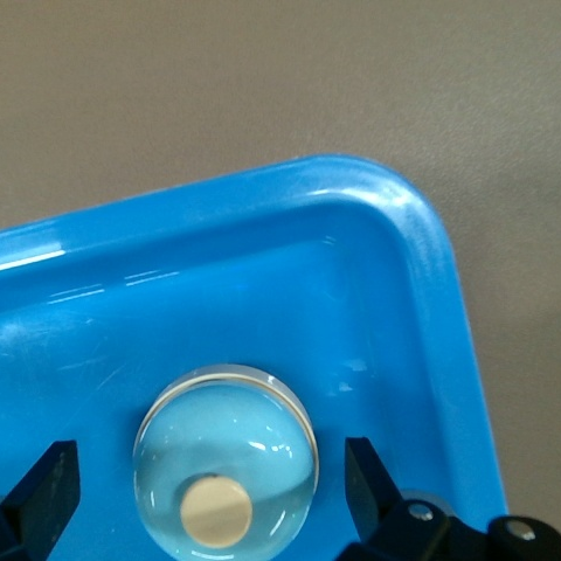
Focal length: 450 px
Tell me the end-effector-frame translation to the blue tray at (x=16, y=339).
Left by 7.3 centimetres, up by 3.8 centimetres and forward by 1.0 centimetres.
Say how far the tool tip is from the beige button at (x=216, y=505).
3.7 centimetres.
